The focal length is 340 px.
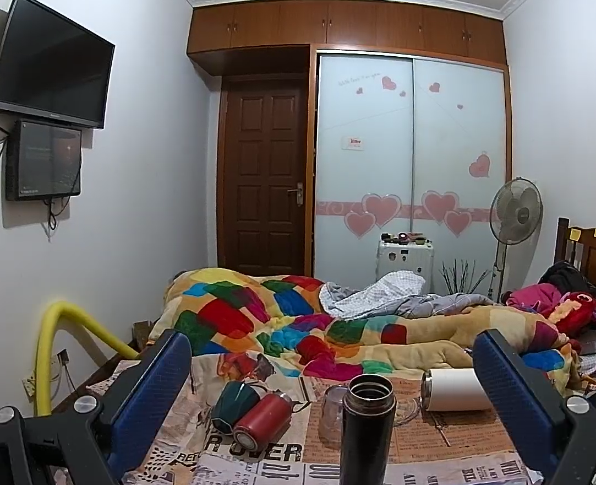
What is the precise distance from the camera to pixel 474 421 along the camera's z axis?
500 mm

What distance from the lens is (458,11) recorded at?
2014 mm

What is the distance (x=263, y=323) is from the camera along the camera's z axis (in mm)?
1122

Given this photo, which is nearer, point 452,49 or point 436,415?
point 436,415

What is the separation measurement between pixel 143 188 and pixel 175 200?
49.5cm

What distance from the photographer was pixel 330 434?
0.51 metres

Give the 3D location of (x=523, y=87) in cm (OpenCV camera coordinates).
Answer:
(161.9, -114.3, 188.2)

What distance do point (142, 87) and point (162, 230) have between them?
3.270ft

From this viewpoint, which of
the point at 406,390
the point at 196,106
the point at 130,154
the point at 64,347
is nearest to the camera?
the point at 406,390

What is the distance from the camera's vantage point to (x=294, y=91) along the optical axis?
291.0 centimetres

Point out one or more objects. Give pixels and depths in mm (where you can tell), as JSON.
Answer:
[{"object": "black flask", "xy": [366, 438], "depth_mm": 339}, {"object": "clear glass", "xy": [332, 411]}, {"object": "patchwork quilt", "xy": [321, 322], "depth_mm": 1131}, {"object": "yellow tube", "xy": [46, 340]}, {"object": "white cup", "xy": [455, 383], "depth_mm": 522}, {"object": "red flask", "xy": [263, 421], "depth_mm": 500}]

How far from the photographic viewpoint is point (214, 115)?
3.03m

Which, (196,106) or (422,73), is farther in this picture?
(196,106)

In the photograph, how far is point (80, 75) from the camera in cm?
113.0

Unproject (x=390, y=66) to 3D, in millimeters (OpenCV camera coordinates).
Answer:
(663, -1313, 2212)

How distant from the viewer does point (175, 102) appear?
230.0 centimetres

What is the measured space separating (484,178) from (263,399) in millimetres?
2363

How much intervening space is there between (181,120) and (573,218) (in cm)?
279.6
